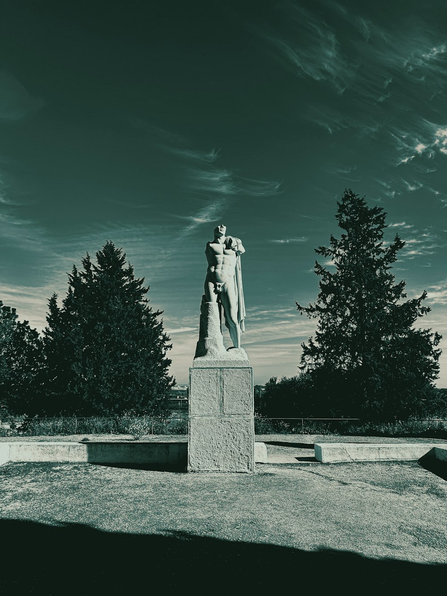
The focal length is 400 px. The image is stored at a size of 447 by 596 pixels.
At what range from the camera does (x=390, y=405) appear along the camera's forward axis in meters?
20.0

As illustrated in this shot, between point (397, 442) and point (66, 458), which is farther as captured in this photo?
point (397, 442)

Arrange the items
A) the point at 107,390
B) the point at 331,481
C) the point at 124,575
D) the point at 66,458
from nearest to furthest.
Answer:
the point at 124,575, the point at 331,481, the point at 66,458, the point at 107,390

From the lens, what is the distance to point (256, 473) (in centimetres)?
643

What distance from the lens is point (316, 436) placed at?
1327cm

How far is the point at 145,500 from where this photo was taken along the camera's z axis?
15.9ft

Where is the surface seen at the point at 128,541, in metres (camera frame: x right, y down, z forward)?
(-0.85, 2.19, 3.57)

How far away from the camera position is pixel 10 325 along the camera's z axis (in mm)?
25906

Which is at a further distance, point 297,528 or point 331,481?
point 331,481

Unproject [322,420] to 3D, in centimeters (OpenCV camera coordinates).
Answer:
(509, 629, 2030)

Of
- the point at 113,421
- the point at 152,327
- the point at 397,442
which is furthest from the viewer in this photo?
the point at 152,327

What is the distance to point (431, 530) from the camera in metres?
3.99

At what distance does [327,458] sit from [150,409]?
16.1 meters

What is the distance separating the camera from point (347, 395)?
20.5 meters

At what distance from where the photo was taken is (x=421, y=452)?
25.1ft

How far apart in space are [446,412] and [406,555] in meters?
22.4

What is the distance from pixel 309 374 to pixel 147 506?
726 inches

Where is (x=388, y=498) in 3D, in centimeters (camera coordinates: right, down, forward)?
(211, 257, 507)

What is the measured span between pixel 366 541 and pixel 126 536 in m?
2.20

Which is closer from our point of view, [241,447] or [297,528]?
[297,528]

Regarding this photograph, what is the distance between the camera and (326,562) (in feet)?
10.5

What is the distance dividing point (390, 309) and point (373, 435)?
861cm

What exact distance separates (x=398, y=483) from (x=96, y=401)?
57.5 feet
